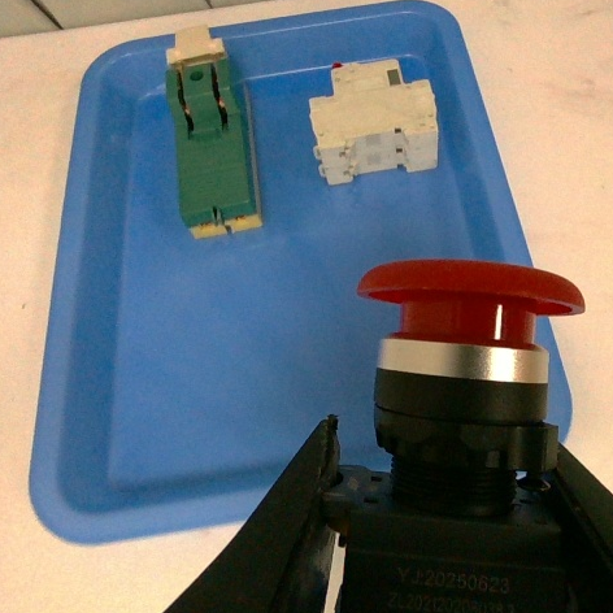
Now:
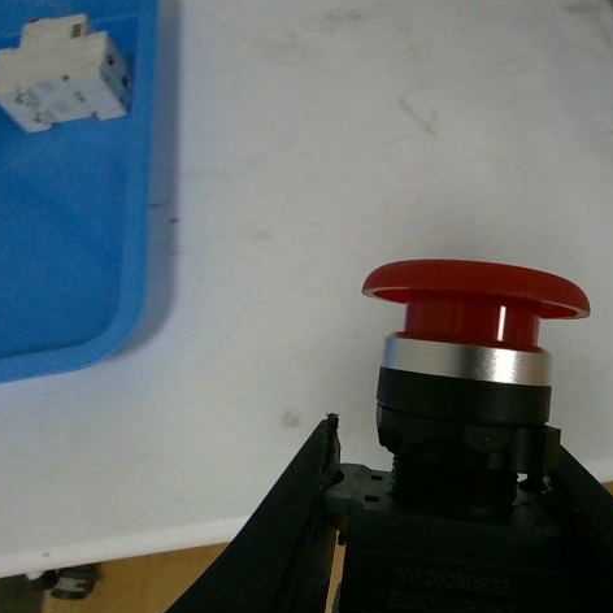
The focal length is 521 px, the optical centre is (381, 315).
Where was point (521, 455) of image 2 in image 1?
on the gripper
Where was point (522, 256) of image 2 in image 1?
hidden
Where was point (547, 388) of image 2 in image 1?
on the gripper
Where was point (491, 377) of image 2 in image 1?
moved
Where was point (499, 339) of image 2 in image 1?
moved
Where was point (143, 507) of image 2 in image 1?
out of view
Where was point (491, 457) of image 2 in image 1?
on the gripper
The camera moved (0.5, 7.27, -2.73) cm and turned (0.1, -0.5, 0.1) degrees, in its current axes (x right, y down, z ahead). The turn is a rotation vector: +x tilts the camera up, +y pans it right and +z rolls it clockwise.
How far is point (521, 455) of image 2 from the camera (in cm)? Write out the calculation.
In image 1: it moves with the camera, so can't triangulate
Estimated depth ~ 7.8 cm
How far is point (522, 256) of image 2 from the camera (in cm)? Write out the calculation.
In image 1: hidden, so can't triangulate
Estimated depth ~ 30.7 cm
